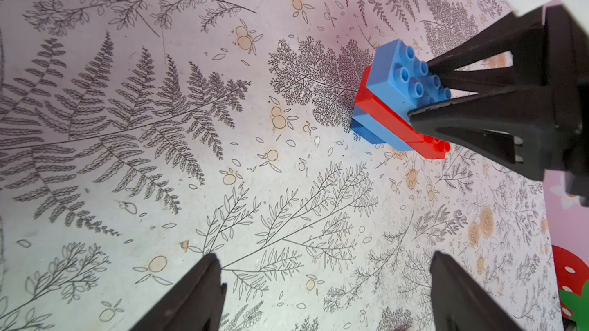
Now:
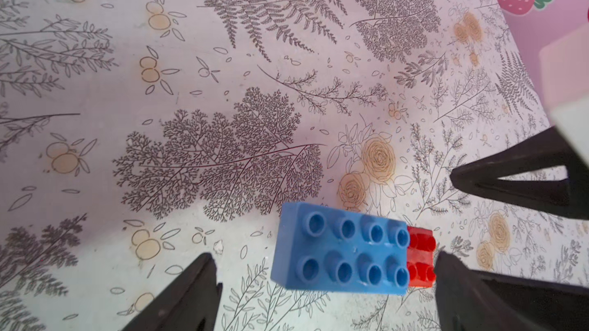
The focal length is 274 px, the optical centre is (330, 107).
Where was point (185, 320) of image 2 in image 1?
on the gripper
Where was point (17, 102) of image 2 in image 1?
out of view
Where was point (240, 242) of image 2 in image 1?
[329, 143]
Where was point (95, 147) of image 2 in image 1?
[261, 39]
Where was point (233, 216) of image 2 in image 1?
[328, 124]
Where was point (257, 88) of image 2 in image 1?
[355, 41]
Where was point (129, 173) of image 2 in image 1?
[276, 66]
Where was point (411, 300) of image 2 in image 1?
[421, 238]
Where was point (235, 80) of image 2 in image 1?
[344, 30]
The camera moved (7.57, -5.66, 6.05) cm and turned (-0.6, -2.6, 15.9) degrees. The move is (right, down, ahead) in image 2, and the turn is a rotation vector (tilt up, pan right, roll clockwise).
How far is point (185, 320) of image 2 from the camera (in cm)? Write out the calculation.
In image 1: it moves with the camera, so can't triangulate
Estimated depth: about 7.2 cm
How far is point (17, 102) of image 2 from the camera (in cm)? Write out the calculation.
In image 1: out of view, so can't triangulate
Estimated depth: about 14.2 cm
